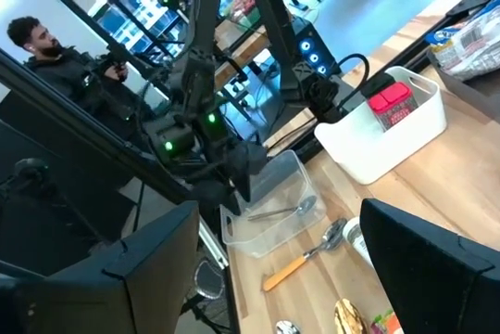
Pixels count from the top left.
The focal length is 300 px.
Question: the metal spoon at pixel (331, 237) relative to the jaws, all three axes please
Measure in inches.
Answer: Right by 4.4 inches; down by 9.2 inches; forward by 13.0 inches.

